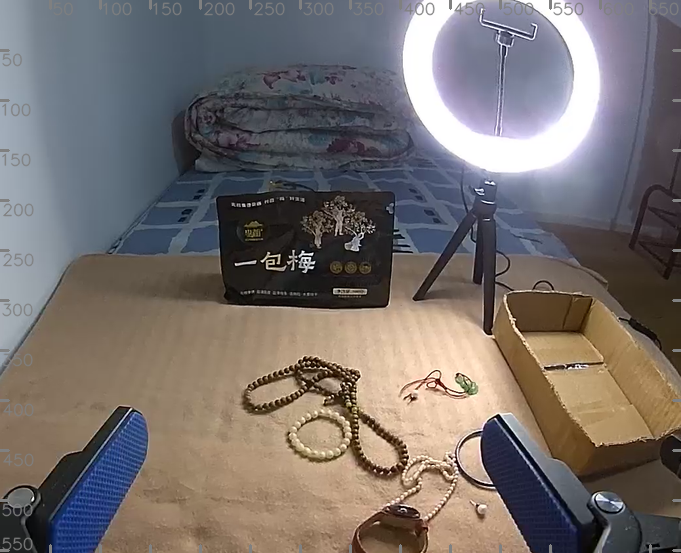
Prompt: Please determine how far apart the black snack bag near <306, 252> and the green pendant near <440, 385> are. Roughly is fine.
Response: roughly 0.25 meters

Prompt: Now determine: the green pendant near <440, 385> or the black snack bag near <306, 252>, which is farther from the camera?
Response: the black snack bag

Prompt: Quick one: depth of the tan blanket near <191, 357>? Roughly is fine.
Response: roughly 0.45 meters

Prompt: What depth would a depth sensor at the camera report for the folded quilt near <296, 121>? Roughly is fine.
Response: roughly 1.15 meters

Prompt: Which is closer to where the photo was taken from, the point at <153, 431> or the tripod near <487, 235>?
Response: the point at <153, 431>

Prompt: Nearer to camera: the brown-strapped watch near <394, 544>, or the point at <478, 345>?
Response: the brown-strapped watch near <394, 544>

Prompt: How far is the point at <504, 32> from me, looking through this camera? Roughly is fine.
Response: roughly 0.39 meters

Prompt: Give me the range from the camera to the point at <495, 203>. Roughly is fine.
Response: roughly 0.52 meters

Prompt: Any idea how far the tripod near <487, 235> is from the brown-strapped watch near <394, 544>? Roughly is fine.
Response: roughly 0.40 meters

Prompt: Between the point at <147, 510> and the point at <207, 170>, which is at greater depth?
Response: the point at <207, 170>

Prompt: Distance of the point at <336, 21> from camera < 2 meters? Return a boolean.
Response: true

